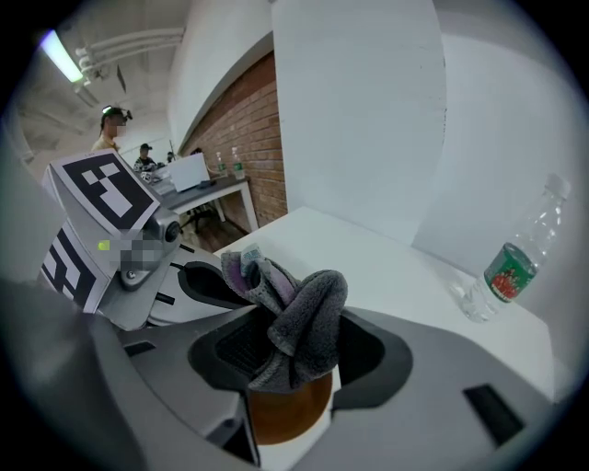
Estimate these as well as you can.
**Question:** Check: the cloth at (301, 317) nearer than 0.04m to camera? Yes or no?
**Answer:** no

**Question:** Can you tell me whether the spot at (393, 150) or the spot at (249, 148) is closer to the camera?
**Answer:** spot at (393, 150)

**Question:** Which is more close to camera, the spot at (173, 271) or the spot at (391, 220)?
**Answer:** spot at (173, 271)

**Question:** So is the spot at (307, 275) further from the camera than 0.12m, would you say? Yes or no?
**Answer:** yes

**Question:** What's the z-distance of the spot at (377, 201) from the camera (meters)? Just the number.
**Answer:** 0.269

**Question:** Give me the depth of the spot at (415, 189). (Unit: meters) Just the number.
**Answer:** 0.203

